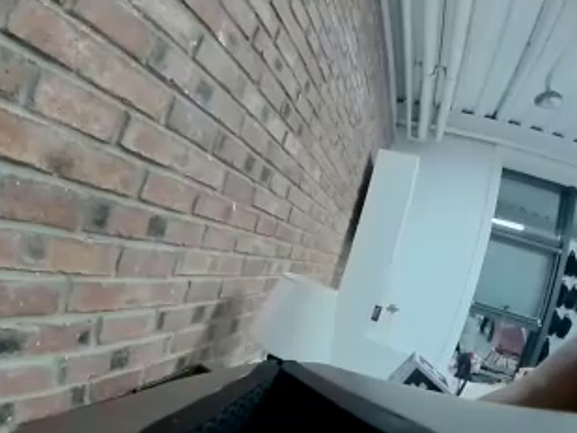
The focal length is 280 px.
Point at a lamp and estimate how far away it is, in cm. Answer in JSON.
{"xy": [294, 325], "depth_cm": 59.9}
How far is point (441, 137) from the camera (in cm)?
249.0
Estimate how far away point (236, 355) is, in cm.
81.5
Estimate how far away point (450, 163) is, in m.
2.55
